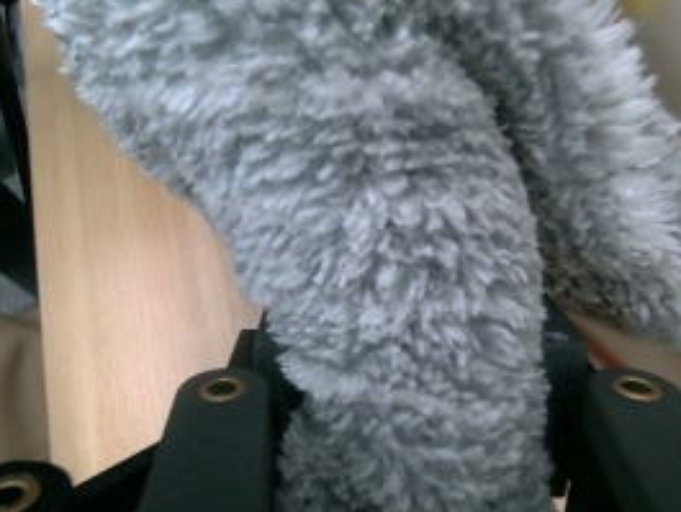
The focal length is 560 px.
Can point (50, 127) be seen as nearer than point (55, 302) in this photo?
No

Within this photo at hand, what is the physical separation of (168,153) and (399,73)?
1.21 inches

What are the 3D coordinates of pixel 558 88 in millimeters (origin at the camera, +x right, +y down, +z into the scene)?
(29, -22, 73)

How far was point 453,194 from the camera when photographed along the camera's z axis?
69mm

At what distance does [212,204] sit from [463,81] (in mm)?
35

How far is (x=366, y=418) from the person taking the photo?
70mm

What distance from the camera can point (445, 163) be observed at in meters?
0.068

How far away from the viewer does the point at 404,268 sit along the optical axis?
0.068 metres

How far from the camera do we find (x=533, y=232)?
75mm

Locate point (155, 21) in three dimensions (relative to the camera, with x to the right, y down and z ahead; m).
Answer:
(-0.021, -0.027, 0.065)

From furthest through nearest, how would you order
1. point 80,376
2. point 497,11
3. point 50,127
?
point 50,127, point 80,376, point 497,11

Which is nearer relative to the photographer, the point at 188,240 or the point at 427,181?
the point at 427,181

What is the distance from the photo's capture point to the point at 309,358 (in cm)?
7.3

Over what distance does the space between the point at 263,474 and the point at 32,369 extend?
0.789 ft

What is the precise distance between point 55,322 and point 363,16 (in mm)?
241

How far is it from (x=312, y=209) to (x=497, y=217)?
2.4cm

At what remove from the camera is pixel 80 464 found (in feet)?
0.749

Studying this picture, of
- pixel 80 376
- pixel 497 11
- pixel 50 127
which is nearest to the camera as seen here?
pixel 497 11

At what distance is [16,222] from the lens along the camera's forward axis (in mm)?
373

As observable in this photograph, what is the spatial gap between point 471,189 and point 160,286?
203 mm

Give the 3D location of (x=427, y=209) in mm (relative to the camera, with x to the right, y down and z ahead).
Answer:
(11, -6, 68)

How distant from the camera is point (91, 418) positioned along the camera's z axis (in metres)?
0.235

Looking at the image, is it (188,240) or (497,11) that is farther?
(188,240)
